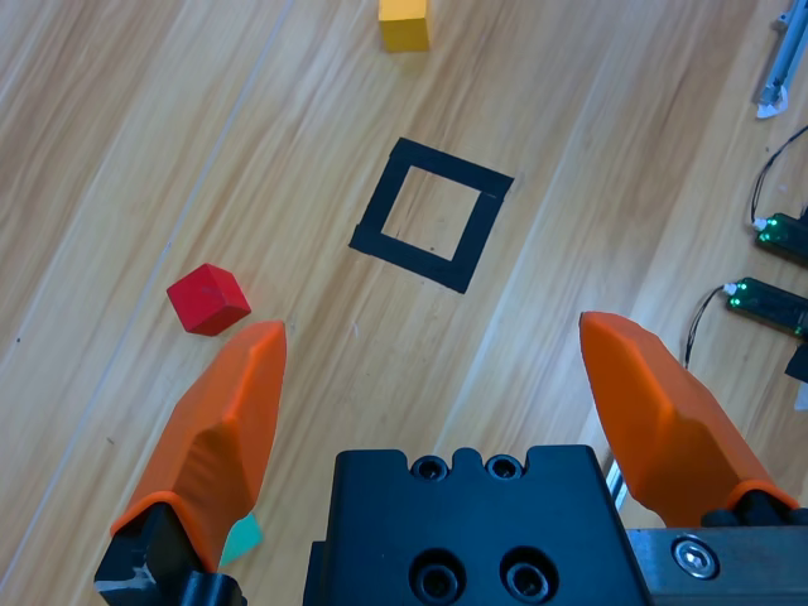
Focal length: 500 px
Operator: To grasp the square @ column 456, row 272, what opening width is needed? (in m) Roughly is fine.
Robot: About 0.10 m.
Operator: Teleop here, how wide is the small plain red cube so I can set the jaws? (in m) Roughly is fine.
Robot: About 0.05 m.
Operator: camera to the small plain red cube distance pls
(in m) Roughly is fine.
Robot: About 0.38 m.
